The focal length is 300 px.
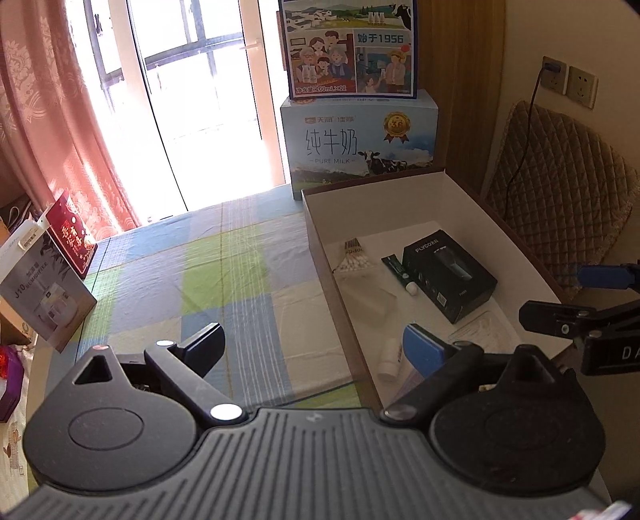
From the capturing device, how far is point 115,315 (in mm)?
421

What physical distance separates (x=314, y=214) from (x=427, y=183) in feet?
0.630

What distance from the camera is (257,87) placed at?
1338mm

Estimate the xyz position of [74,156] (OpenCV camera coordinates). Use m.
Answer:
(-1.127, -0.464, 1.009)

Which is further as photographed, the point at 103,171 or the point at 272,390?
the point at 103,171

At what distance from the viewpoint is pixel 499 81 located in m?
0.619

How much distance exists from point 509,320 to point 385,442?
0.399 meters

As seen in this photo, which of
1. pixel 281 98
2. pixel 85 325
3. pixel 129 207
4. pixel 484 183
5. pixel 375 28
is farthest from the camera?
pixel 281 98

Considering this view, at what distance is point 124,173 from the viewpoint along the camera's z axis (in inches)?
46.87

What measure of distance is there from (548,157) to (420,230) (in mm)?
439

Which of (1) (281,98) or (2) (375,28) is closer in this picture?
(2) (375,28)

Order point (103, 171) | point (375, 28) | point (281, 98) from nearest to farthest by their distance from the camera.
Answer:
point (375, 28)
point (103, 171)
point (281, 98)

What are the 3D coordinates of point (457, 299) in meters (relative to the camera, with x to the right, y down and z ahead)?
(0.181, 0.056, 0.343)

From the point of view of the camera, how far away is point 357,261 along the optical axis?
41.4 cm

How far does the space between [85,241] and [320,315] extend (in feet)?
1.714

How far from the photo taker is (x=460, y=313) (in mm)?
348

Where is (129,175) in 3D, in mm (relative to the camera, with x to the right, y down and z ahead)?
(-913, -395, 1235)

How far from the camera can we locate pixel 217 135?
1.471 m

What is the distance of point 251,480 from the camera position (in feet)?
0.134

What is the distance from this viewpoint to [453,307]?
0.351 meters

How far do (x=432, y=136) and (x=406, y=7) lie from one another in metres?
0.231

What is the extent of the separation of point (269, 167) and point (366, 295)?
1424mm

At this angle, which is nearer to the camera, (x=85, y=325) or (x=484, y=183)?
(x=85, y=325)
